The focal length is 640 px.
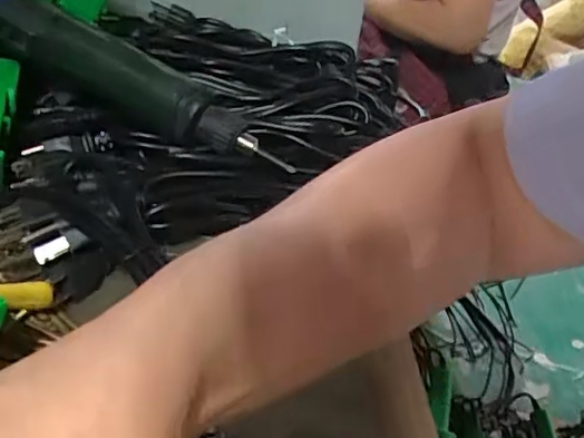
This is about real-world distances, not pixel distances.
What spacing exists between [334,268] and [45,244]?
20.2cm

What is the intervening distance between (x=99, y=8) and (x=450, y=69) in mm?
650

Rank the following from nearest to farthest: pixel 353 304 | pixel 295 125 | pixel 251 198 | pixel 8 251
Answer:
pixel 353 304 < pixel 8 251 < pixel 251 198 < pixel 295 125

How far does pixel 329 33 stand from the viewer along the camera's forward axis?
85.9cm

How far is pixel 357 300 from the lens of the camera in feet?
0.777

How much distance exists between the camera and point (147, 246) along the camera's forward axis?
13.48 inches

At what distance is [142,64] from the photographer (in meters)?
0.422

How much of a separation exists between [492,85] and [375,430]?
0.970 meters

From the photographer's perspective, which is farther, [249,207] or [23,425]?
[249,207]

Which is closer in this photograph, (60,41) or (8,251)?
(8,251)

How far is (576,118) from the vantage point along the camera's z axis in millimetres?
267

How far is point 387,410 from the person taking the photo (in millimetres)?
302

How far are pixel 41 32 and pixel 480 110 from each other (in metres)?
0.292

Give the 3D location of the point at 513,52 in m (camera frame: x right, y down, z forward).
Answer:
(0.377, -0.284, 1.103)

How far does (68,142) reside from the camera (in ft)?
1.474

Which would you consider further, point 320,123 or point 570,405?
point 570,405

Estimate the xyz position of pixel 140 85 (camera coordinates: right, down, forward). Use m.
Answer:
(-0.100, -0.089, 0.423)

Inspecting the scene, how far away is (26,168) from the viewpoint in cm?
42.6

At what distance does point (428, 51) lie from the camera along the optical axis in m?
0.998

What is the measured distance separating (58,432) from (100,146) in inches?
13.71

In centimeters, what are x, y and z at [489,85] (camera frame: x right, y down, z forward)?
(35.0, -23.7, 114.4)

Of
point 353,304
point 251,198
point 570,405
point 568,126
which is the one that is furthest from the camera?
point 570,405

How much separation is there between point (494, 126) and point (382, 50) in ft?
2.463
